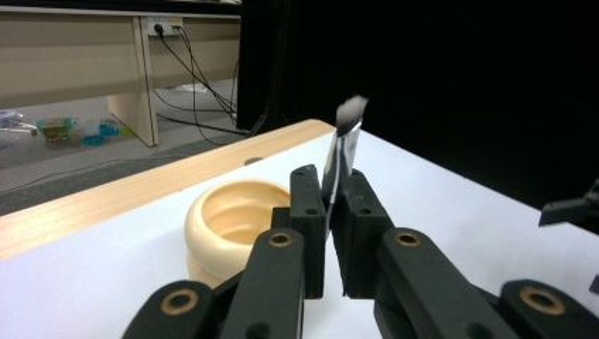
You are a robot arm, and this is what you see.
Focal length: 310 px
> For this image, determine the depth of the pot seen at <233, 218>. (in cm) Return JSON.
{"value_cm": 28.2}
> Compare the depth of point <120, 325> and point <497, 165>. Which is farther? Return JSON.
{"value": "point <497, 165>"}
> How far into the scene is point <510, 175>, counting from the camera in cm? Return JSON.
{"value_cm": 90.5}
